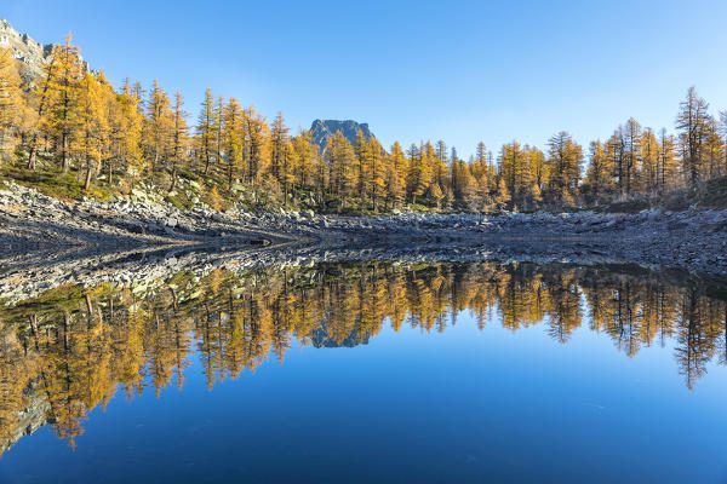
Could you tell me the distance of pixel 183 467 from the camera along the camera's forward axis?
5301mm

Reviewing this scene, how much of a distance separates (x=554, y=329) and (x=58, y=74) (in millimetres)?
58988

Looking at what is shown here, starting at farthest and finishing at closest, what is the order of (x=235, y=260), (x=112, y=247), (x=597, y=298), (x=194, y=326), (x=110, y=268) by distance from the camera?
(x=112, y=247), (x=235, y=260), (x=110, y=268), (x=597, y=298), (x=194, y=326)

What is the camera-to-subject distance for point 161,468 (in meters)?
5.29

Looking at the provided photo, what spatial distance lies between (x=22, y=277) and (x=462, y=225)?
57091mm

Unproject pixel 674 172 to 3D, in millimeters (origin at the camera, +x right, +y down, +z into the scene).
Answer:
(59141, -13258, 74062)

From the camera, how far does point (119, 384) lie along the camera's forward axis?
7992mm

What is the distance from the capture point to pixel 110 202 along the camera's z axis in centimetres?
4381

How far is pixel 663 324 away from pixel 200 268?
25208mm

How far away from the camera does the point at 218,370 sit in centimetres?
894

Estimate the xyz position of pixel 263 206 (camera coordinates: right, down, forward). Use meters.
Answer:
(-16.18, -5.79, 63.00)

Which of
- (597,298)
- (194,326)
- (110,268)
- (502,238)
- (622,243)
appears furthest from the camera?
(502,238)

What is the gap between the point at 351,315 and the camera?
46.8ft

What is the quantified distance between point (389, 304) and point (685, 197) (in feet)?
194

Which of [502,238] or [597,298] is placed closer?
[597,298]

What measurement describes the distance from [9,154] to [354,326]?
163 ft

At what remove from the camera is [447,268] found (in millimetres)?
28359

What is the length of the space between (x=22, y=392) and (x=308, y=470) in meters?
6.13

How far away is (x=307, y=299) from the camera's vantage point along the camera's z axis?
16.8m

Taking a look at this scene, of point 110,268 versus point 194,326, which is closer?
point 194,326

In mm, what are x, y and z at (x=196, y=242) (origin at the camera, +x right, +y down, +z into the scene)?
(-19998, 73, 46719)

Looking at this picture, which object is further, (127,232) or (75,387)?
(127,232)

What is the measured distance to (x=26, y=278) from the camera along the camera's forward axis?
2073 centimetres
